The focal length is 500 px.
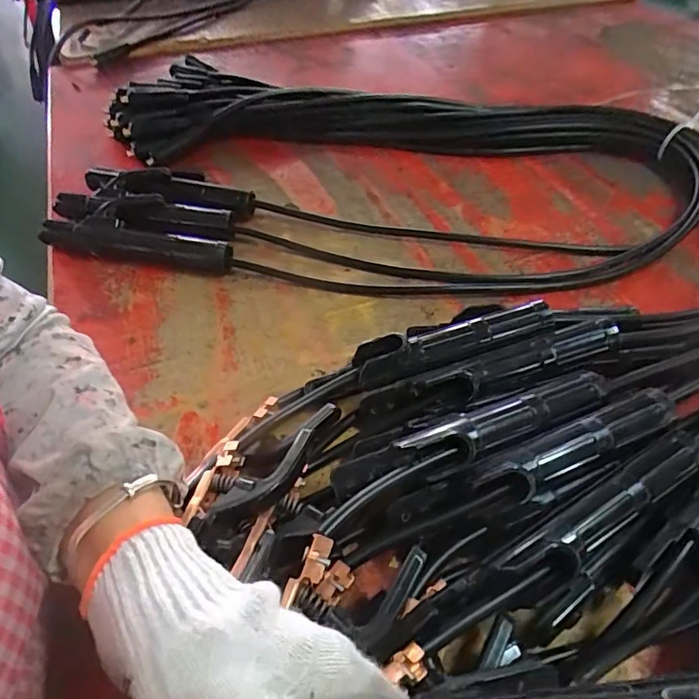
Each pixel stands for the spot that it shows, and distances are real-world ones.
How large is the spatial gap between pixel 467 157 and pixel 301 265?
29.3cm

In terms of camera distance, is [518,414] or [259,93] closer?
[518,414]

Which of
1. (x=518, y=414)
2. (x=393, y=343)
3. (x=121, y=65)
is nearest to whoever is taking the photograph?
(x=518, y=414)

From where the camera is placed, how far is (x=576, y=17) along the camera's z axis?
0.934 m

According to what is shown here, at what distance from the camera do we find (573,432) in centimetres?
31.6

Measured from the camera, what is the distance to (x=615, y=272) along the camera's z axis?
49.0 cm

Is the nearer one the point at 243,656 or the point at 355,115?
the point at 243,656

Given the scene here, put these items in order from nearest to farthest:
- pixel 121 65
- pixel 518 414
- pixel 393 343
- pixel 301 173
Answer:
1. pixel 518 414
2. pixel 393 343
3. pixel 301 173
4. pixel 121 65

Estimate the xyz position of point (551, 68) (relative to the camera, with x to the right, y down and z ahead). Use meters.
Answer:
(0.313, -0.435, 0.779)

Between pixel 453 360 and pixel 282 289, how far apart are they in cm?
18.9

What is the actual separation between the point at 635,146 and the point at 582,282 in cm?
23.9

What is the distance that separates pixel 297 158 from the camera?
636 millimetres

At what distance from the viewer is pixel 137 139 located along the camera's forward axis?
1.994 ft

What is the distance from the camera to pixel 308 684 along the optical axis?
0.573 ft

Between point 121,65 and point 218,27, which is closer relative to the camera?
point 121,65

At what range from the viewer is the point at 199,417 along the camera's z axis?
38.1 centimetres

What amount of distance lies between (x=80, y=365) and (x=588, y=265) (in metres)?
0.448

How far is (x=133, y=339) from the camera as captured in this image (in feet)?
1.422

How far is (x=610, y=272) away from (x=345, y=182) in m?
0.306

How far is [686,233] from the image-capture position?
0.538m

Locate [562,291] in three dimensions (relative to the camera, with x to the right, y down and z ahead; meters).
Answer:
(0.203, -0.055, 0.477)

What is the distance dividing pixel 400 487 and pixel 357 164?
0.461m

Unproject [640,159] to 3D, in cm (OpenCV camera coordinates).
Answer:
(34.7, -22.6, 59.7)
